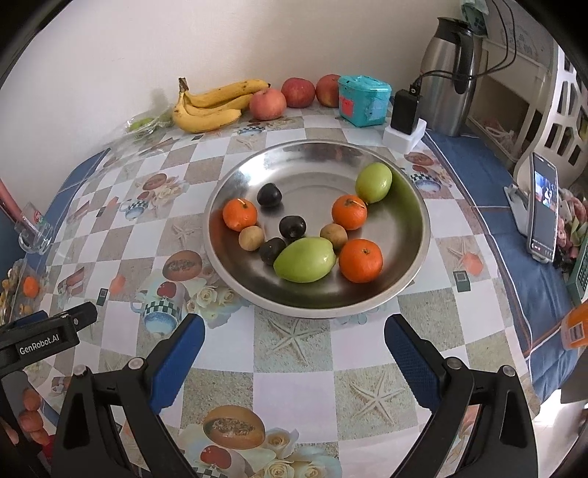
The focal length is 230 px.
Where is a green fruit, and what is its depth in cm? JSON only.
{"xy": [309, 257], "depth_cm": 18.4}
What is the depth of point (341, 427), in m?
0.136
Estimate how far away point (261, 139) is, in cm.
34.5
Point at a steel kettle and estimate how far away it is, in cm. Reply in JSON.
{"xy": [452, 102], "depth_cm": 29.0}
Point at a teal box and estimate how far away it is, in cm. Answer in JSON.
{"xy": [364, 97], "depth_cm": 29.7}
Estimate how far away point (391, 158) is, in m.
0.299
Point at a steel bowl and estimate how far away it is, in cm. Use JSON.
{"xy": [311, 173], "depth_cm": 28.5}
